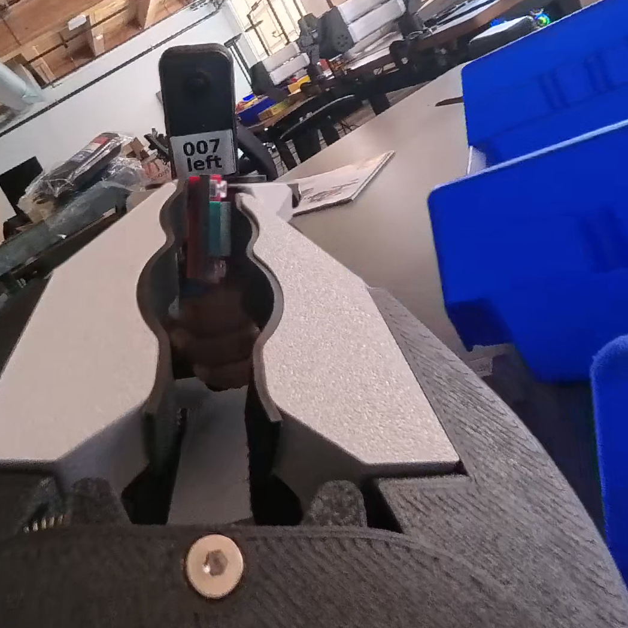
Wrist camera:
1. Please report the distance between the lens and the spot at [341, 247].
Looks like 44.3cm.
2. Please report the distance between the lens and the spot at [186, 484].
Looks like 27.4cm.
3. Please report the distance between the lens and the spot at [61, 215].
Looks like 173.0cm.
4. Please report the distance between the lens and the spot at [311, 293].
Looks like 9.7cm.
